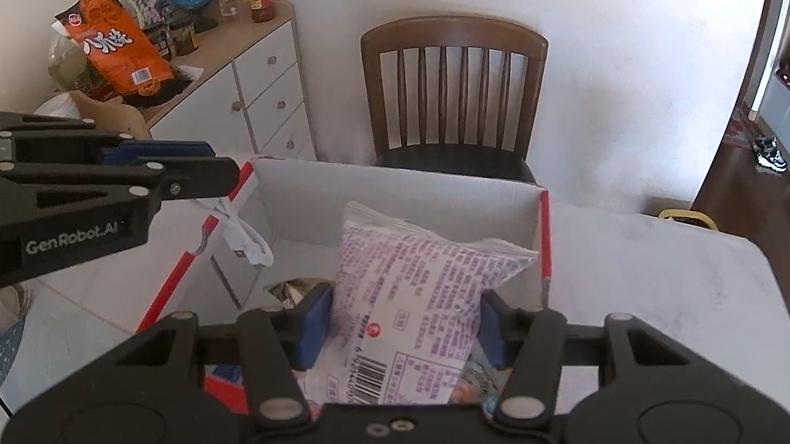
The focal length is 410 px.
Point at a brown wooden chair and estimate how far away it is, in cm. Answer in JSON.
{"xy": [459, 32], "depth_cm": 91.3}
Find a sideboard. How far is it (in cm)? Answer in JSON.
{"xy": [259, 77], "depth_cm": 93.9}
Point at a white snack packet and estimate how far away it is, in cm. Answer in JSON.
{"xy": [413, 287], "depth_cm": 12.0}
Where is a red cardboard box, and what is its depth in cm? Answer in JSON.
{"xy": [544, 237], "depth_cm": 29.3}
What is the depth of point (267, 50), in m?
0.950
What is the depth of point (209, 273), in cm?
31.5
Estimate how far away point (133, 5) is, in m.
0.795
